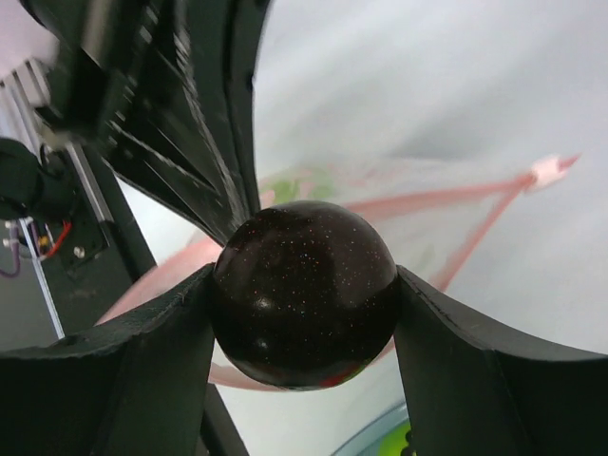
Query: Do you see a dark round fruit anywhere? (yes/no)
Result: Yes.
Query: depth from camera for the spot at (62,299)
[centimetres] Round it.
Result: 51 cm.
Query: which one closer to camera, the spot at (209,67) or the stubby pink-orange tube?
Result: Not in this picture.
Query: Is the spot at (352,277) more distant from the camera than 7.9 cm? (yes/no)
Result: Yes.
